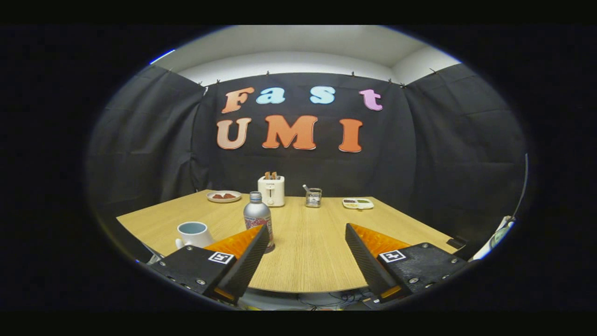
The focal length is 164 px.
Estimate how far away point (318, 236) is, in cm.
38.8
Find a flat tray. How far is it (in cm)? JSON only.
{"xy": [357, 204], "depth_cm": 73.3}
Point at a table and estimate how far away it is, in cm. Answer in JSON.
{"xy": [307, 252], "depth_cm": 29.9}
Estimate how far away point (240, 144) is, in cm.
103.3
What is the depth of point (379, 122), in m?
0.926
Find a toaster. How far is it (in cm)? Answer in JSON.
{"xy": [271, 190], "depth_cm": 66.2}
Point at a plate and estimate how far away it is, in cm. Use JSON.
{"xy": [224, 196], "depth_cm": 74.9}
